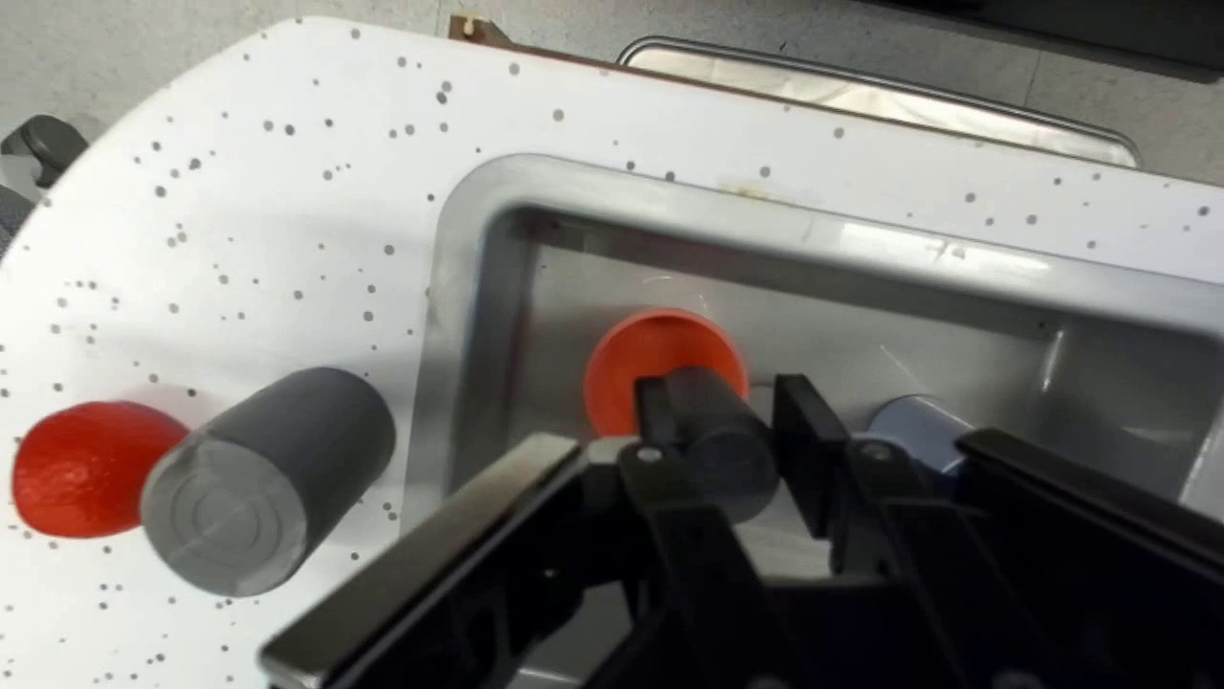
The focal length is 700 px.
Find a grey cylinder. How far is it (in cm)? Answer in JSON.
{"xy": [252, 489], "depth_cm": 17.4}
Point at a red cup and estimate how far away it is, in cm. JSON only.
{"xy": [665, 341], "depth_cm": 22.8}
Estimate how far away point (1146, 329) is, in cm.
21.8
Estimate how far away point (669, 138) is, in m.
0.207
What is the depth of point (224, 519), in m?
0.176
